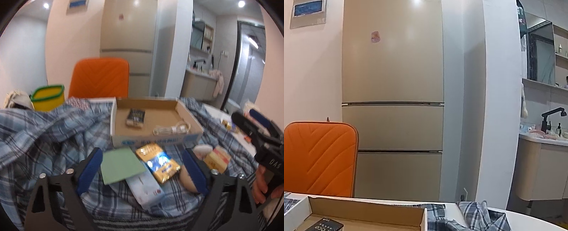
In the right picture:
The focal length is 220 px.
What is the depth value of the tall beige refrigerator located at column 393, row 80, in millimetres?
Close to 1082 mm.
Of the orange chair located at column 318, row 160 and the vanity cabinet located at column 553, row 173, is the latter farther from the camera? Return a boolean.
true
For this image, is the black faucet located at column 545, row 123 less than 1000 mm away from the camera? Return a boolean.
false
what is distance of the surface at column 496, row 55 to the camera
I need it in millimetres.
Estimated at 1209 mm.
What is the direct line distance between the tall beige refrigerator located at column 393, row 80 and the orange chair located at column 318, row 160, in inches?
approx 24.5 in
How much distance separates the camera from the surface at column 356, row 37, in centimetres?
Looks like 105.4 cm.
